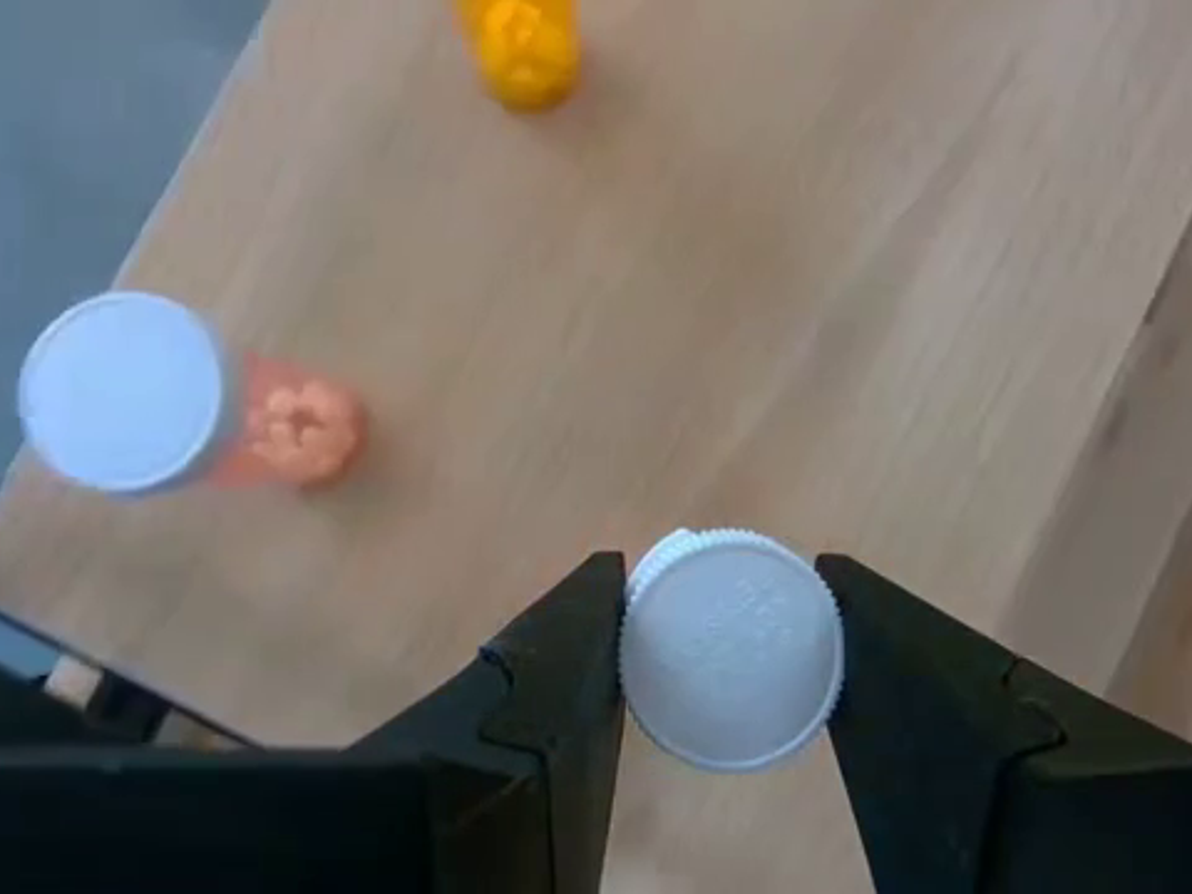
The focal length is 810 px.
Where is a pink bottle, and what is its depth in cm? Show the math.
Position in the image: (155, 413)
Opposite edges: (148, 493), (221, 346)
Span in pixels = √((221 - 148)² + (493 - 346)²) = 164 px
Actual span ≈ 2.1 cm
Distance from the camera = focal length · actual span / span in pixels = 810 · 2.1 / 164 = 10.4 cm
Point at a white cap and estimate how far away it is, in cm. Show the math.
Position in the image: (731, 654)
Opposite edges: (731, 530), (731, 771)
Span in pixels = 771 - 530 = 241 px
Actual span ≈ 2.5 cm
Distance from the camera = focal length · actual span / span in pixels = 810 · 2.5 / 241 = 8.4 cm
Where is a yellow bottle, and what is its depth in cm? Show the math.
Position in the image: (525, 88)
Opposite edges: (478, 55), (579, 55)
Span in pixels = 579 - 478 = 101 px
Actual span ≈ 2.0 cm
Distance from the camera = focal length · actual span / span in pixels = 810 · 2.0 / 101 = 16.0 cm
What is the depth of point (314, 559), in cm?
16.0
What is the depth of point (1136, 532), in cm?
31.0
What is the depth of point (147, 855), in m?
0.04
